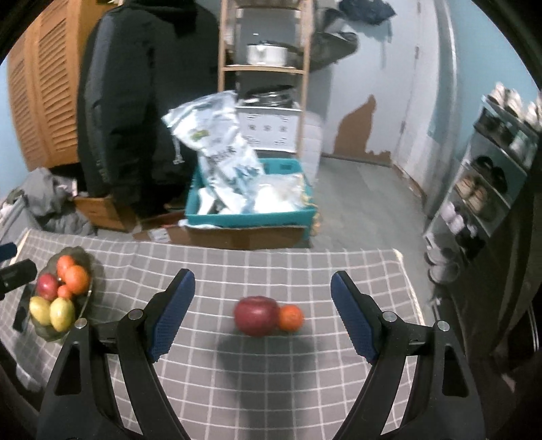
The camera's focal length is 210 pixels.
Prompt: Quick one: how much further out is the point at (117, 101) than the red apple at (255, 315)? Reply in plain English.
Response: Around 13.3 cm deeper.

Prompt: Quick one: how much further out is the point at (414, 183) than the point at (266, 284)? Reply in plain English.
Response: Around 97.7 cm deeper.

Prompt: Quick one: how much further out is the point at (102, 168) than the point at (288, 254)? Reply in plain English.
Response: Around 15.4 cm deeper.

